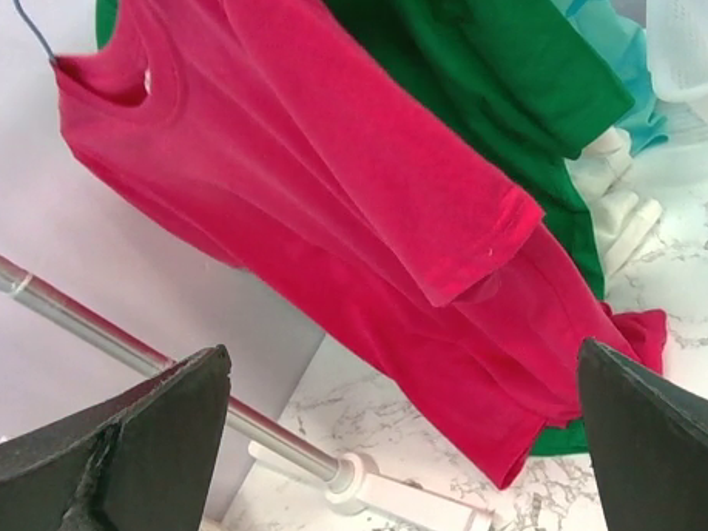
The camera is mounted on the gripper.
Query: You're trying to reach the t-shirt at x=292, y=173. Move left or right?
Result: Left
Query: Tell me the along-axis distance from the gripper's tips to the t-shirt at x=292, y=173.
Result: 21.6 cm
